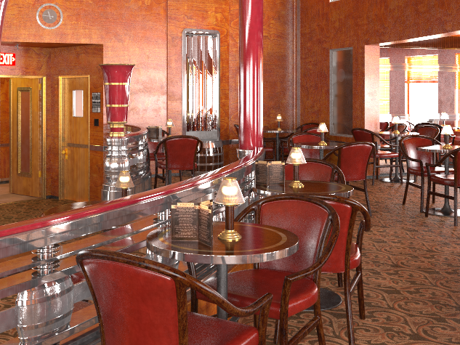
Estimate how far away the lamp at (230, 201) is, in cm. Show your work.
Endpoints: (231, 177), (225, 241)
True span: about 26.9 cm
Span in pixels = sqrt((231 - 225)^2 + (241 - 177)^2) = 64 px
Focal length: about 640 px
Depth = focal length * true span / span in pixels = 640 * 26.9 / 64 = 269.0 cm
